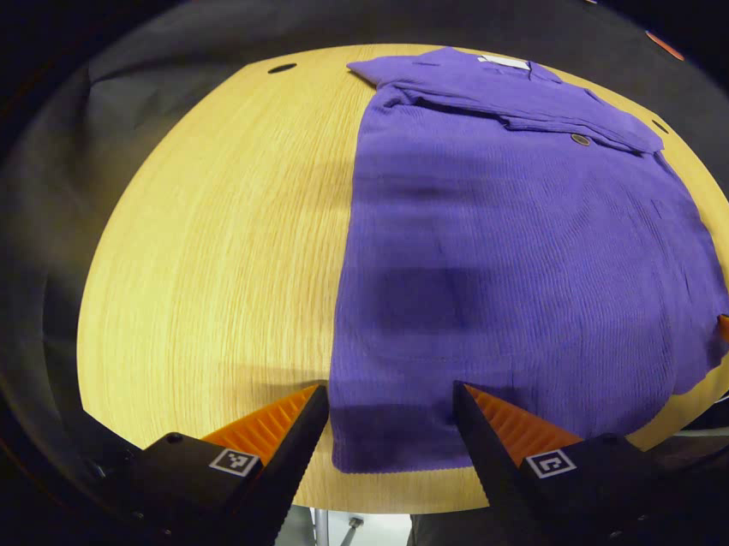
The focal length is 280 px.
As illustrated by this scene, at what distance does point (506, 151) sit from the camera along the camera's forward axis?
0.655ft

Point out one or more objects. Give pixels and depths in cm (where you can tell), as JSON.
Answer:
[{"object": "wooden table", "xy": [219, 246], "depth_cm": 19.7}, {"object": "purple shirt", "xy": [510, 255], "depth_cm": 16.4}, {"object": "small white tag", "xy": [504, 61]}]

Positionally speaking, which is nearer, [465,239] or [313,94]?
[465,239]

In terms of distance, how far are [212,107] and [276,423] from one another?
51.2 cm

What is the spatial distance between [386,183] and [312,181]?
6.1cm

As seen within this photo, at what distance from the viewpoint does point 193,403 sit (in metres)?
0.156

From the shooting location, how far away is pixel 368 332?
0.160 m

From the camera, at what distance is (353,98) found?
0.894ft

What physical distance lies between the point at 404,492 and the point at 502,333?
0.141 m

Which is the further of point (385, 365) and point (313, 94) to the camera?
point (313, 94)

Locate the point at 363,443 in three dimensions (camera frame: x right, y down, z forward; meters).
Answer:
(-0.003, 0.119, 0.138)

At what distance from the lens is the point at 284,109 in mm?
278

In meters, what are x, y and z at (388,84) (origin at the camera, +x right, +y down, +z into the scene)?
(0.021, -0.254, 0.251)

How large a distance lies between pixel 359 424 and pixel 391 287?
0.098 m

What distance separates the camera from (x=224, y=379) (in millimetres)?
161

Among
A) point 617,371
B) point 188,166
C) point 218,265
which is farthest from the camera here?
point 188,166

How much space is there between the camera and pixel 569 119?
21.7cm

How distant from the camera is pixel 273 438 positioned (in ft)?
0.298
